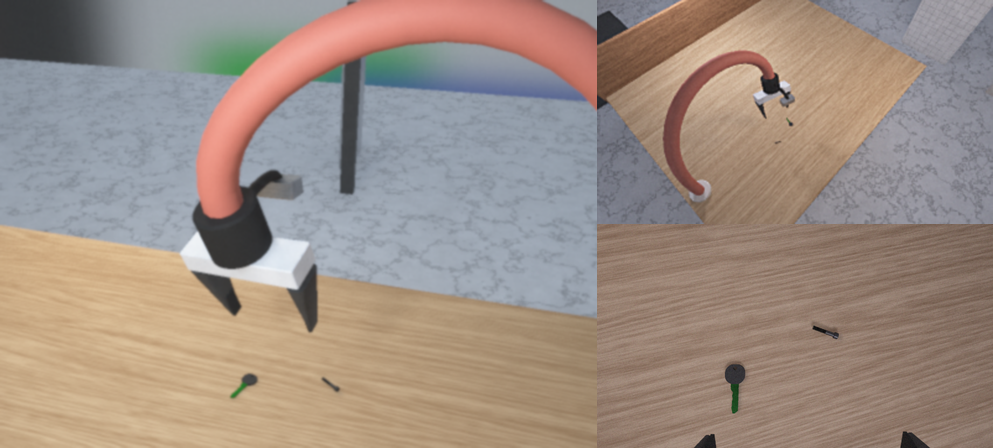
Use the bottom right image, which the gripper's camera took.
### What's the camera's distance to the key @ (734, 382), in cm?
26.7

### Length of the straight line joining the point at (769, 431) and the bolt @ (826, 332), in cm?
13.1

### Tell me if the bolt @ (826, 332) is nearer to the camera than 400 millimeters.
Yes

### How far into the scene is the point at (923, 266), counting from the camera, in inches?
12.0

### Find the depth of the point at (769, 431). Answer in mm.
274

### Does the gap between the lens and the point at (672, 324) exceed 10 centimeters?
Yes

